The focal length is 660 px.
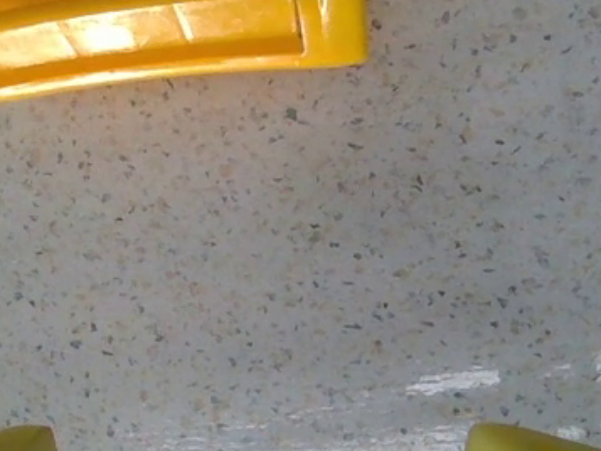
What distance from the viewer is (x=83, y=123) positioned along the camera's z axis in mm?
209

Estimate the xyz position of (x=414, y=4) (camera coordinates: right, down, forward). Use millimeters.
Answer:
(32, -62, 185)

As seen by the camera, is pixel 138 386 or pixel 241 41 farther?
pixel 138 386

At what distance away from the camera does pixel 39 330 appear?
22.8cm

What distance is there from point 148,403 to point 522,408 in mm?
122

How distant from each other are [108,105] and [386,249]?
9.8cm

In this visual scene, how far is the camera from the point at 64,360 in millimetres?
229

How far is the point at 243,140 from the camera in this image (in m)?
0.201

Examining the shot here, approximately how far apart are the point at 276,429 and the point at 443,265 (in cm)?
7.8

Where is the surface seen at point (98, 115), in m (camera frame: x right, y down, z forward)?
(-0.065, -0.035, 0.207)

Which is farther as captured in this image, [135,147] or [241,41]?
[135,147]

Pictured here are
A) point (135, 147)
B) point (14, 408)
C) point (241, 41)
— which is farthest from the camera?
point (14, 408)

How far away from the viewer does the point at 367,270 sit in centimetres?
20.4

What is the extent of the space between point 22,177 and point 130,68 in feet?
0.247

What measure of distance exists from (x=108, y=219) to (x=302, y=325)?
72mm

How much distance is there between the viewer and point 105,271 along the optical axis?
0.717 ft

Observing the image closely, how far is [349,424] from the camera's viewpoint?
216mm

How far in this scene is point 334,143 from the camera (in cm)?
19.7

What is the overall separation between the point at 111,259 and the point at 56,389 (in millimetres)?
56

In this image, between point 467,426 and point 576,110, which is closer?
point 576,110

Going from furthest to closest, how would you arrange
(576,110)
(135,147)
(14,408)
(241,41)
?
(14,408) → (135,147) → (576,110) → (241,41)

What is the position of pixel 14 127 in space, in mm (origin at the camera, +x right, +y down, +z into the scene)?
(-96, -33, 213)

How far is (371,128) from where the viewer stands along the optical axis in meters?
0.194
